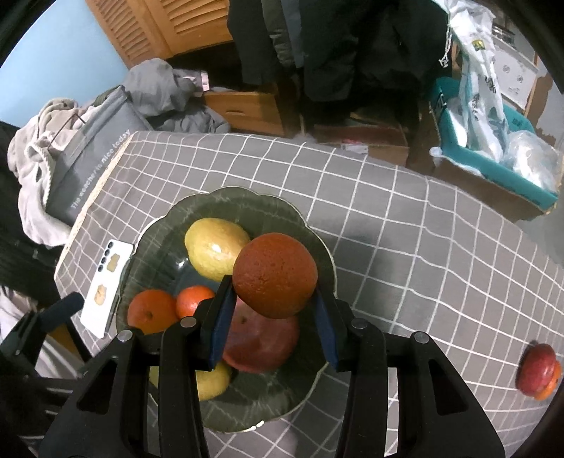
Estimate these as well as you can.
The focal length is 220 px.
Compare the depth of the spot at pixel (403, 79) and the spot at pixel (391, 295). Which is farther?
The spot at pixel (403, 79).
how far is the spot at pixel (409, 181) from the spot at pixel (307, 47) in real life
~0.317 m.
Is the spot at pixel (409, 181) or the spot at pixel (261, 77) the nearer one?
The spot at pixel (409, 181).
